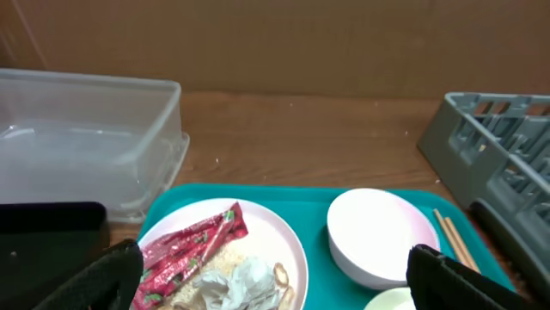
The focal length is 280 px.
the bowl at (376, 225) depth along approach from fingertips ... 20.6 cm
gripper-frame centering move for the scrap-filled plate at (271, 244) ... 0.4 cm left, 16.4 cm down
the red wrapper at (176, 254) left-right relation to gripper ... left
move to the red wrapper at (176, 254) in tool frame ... 9.9 cm left, 13.8 cm down, 13.5 cm forward
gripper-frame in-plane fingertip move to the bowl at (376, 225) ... 12.7 cm right, 16.0 cm down
